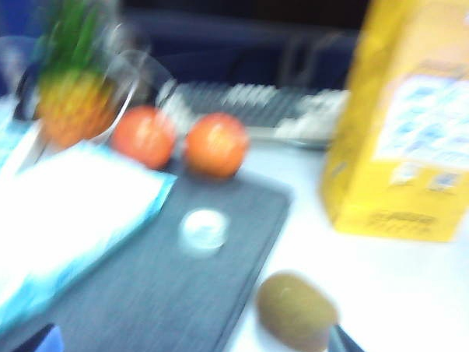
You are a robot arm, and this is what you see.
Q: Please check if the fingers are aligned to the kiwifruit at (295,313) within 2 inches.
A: No.
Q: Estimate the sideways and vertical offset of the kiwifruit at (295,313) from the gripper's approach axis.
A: Right by 0.060 metres; down by 0.134 metres.
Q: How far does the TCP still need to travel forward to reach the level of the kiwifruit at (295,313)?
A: Around 0.125 metres.
